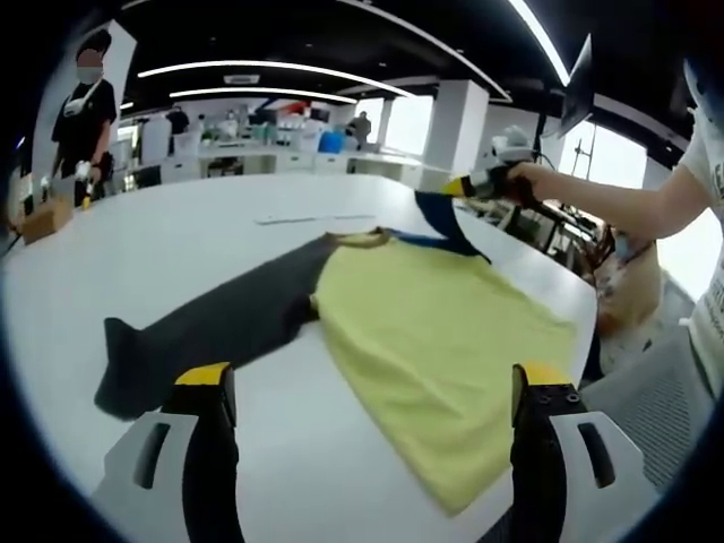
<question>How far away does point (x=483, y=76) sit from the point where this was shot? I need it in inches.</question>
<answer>111.5</answer>
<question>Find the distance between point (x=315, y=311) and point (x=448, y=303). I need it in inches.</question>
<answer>7.2</answer>
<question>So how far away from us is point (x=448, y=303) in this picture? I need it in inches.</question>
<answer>12.8</answer>
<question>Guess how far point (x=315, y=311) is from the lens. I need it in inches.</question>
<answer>10.5</answer>
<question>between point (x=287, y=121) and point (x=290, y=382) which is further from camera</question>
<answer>point (x=287, y=121)</answer>
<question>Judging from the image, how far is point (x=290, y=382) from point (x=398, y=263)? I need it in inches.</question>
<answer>10.5</answer>
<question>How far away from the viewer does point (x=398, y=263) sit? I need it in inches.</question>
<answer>15.7</answer>
